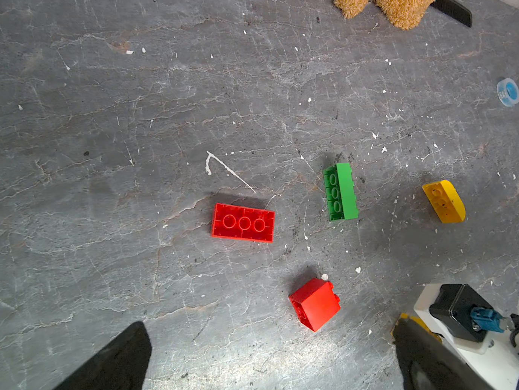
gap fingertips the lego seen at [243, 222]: 0.176 meters.
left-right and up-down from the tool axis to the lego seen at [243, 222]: 0.032 meters left, 0.057 meters down.
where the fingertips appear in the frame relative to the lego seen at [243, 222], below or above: Below.
